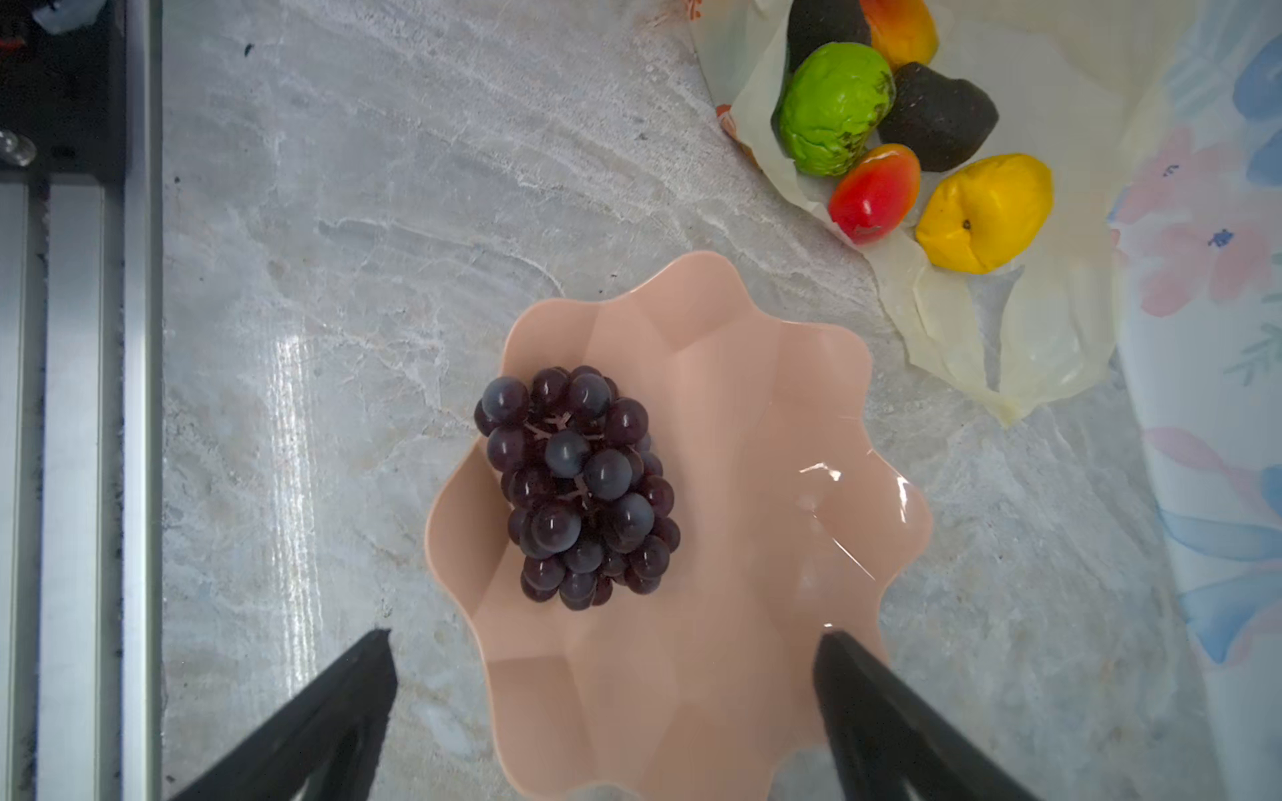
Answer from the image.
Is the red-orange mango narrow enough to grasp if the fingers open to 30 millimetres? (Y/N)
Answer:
N
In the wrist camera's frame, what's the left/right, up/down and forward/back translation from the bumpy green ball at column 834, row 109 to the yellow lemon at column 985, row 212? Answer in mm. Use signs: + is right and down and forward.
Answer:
(+118, +52, +25)
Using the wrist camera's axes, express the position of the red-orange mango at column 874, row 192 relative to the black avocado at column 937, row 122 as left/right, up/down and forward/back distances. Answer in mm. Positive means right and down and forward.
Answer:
(-62, +59, -26)
